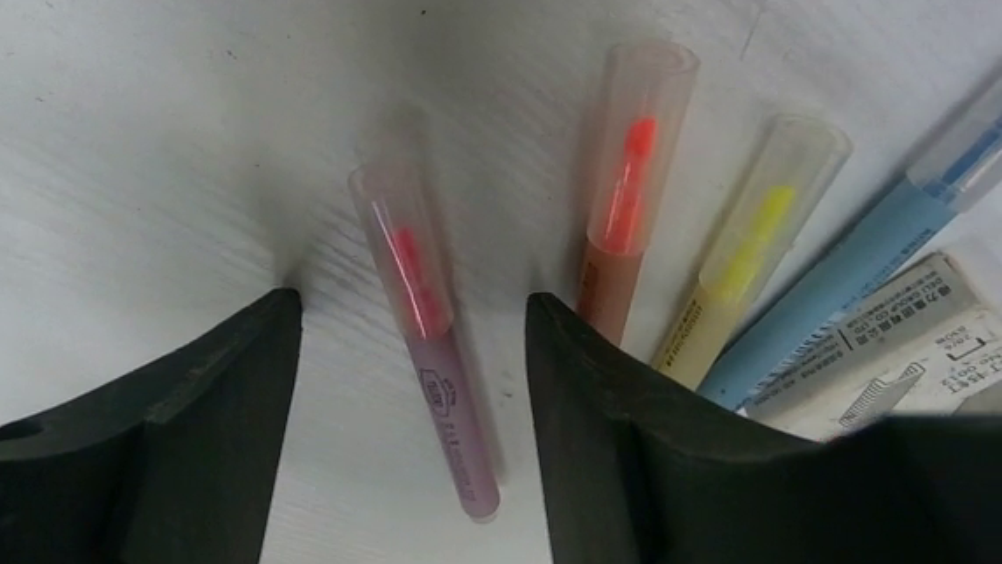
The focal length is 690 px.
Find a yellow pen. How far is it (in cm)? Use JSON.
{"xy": [804, 151], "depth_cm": 12.5}
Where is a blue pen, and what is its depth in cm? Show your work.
Location: (957, 170)
Opposite edges: (848, 232), (891, 274)
Size in the image = √((891 - 848)² + (274 - 232)²) = 60 px
Real size ≈ 1.1 cm
Depth = focal length × real size / size in the image = 690 × 1.1 / 60 = 12.7 cm
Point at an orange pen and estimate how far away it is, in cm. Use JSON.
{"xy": [654, 74], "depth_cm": 11.5}
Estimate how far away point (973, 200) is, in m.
0.13
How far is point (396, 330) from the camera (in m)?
0.15
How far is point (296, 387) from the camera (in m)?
0.16
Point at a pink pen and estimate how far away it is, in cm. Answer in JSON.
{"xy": [389, 197], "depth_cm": 12.9}
